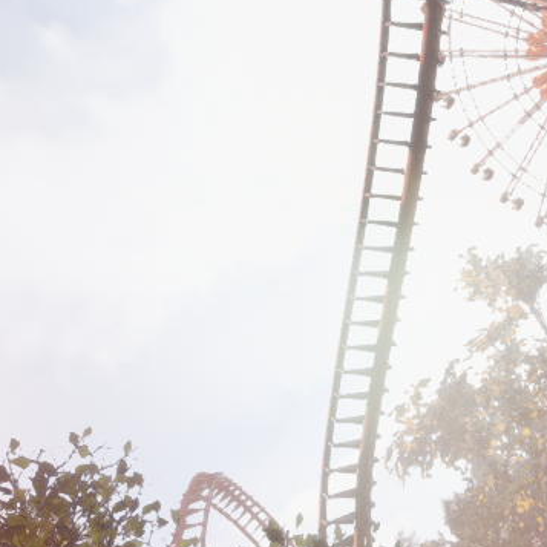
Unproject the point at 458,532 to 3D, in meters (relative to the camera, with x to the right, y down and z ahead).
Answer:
(30.55, 41.43, 77.54)

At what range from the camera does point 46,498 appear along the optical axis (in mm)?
5242

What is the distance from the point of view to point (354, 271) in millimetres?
16641

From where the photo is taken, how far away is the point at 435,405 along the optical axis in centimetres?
5512

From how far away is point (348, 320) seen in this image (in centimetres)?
1698

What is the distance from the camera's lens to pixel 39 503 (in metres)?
4.82

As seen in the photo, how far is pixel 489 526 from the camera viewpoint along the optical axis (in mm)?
73790

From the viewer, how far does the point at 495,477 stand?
54.8 metres

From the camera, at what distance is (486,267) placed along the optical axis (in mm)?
70570

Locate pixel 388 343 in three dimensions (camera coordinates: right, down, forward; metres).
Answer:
(4.41, 2.56, 17.81)

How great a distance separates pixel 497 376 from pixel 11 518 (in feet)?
227

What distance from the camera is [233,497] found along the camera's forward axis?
39.9 m

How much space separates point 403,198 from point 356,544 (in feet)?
41.2

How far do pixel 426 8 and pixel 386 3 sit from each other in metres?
1.24

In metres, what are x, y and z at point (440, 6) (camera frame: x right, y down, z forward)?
(5.58, -8.78, 15.02)
